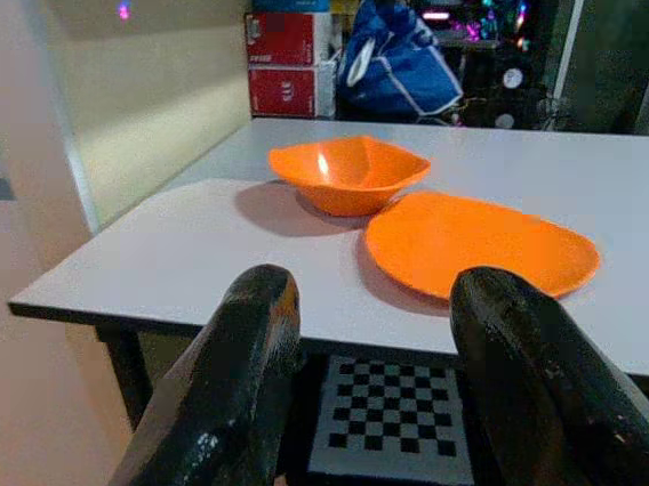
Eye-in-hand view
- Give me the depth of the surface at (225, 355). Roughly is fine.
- It's about 7 centimeters away.
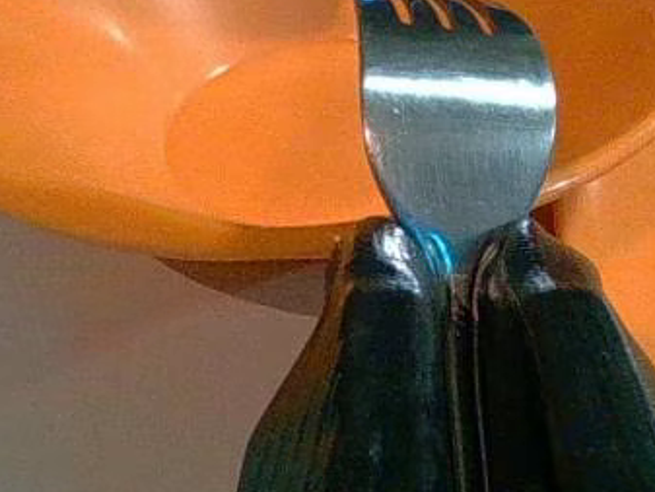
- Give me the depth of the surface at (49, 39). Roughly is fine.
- It's about 20 centimeters away.
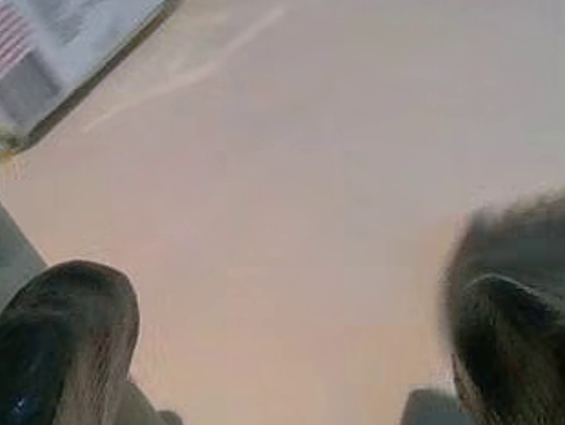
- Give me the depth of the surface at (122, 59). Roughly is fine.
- It's about 35 centimeters away.
